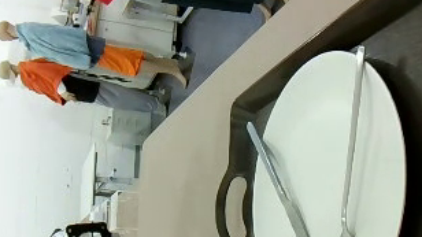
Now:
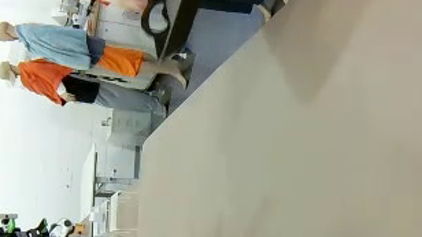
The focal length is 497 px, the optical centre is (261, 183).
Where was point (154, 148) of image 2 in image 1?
[153, 147]
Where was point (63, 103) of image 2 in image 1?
[63, 102]
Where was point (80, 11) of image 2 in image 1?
[80, 11]
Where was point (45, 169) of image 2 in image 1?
[45, 168]
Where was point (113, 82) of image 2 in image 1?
[113, 82]
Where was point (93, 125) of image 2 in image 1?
[94, 124]
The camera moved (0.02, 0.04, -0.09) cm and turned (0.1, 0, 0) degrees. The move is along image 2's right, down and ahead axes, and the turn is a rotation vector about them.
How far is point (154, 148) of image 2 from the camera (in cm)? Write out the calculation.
Match in image 1: (153, 147)
Lens distortion: small
With the camera's turn undone = (153, 147) rotated by (-0.1, 0, 0) degrees = (153, 148)
Disparity in x = 153 - 154 = -1 px, too small to triangulate
Depth by eye: about 119.8 cm
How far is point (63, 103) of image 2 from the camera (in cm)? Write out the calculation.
Match in image 1: (63, 102)
Lens distortion: too large to triangulate
Depth by eye: about 452.9 cm
